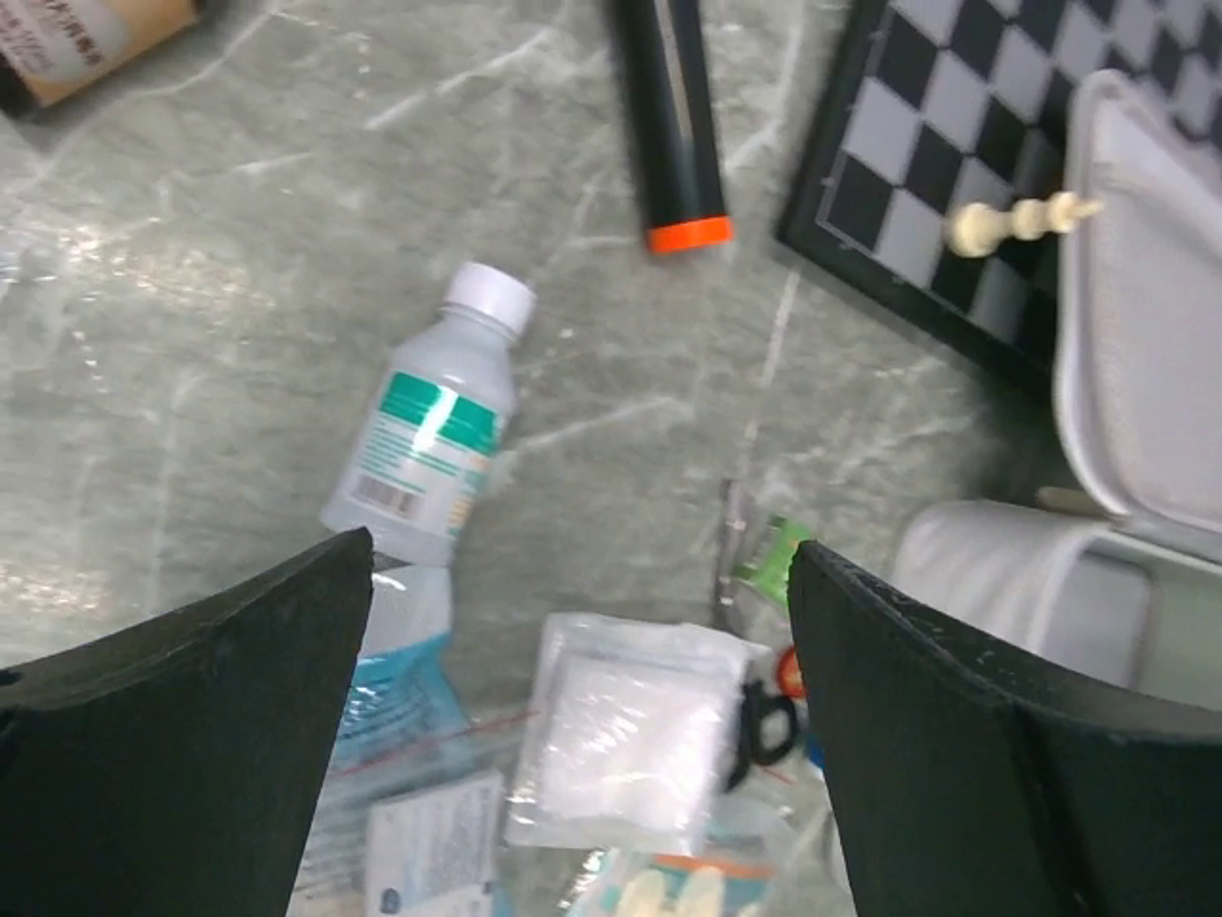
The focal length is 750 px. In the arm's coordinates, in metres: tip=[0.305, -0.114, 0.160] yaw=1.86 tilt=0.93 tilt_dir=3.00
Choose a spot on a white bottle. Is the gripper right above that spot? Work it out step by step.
White bottle: at (413, 476)
Going straight down, the gripper lands at: (436, 500)
Gap right in the picture ≈ -0.007 m
Gap up in the picture ≈ 0.007 m
Picture right, in the arm's axes = (cos(yaw), sin(yaw)) = (cos(1.86), sin(1.86)) = (-0.285, 0.958)
Picture up, in the arm's axes = (-sin(yaw), cos(yaw)) = (-0.958, -0.285)
Move = gap right · picture right + gap up · picture up = -0.007 · (-0.285, 0.958) + 0.007 · (-0.958, -0.285) = (-0.005, -0.009) m
Goal = tip + move = (0.305, -0.114) + (-0.005, -0.009) = (0.300, -0.123) m
Length of the move = √((-0.005)² + (-0.009)²) = 0.010 m
Lined up (within 0.02 m)? 0.010 < 0.02, so yes
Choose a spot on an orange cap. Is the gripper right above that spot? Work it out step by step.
Orange cap: at (711, 230)
Going straight down, the gripper lands at: (436, 500)
Gap right in the picture ≈ 0.109 m
Gap up in the picture ≈ 0.099 m
Picture right, in the arm's axes = (cos(yaw), sin(yaw)) = (cos(1.86), sin(1.86)) = (-0.285, 0.958)
Picture up, in the arm's axes = (-sin(yaw), cos(yaw)) = (-0.958, -0.285)
Move = gap right · picture right + gap up · picture up = 0.109 · (-0.285, 0.958) + 0.099 · (-0.958, -0.285) = (-0.126, 0.076) m
Goal = tip + move = (0.305, -0.114) + (-0.126, 0.076) = (0.179, -0.038) m
Length of the move = √((-0.126)² + 0.076²) = 0.147 m
Lined up (within 0.02 m)? 0.147 ≥ 0.02, so no
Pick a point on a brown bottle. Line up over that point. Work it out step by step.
Brown bottle: at (62, 46)
Going straight down, the gripper lands at: (436, 500)
Gap right in the picture ≈ -0.096 m
Gap up in the picture ≈ 0.120 m
Picture right, in the arm's axes = (cos(yaw), sin(yaw)) = (cos(1.86), sin(1.86)) = (-0.285, 0.958)
Picture up, in the arm's axes = (-sin(yaw), cos(yaw)) = (-0.958, -0.285)
Move = gap right · picture right + gap up · picture up = -0.096 · (-0.285, 0.958) + 0.120 · (-0.958, -0.285) = (-0.088, -0.126) m
Goal = tip + move = (0.305, -0.114) + (-0.088, -0.126) = (0.217, -0.240) m
Length of the move = √((-0.088)² + (-0.126)²) = 0.154 m
Lined up before moving (within 0.02 m)? 0.154 ≥ 0.02, so no
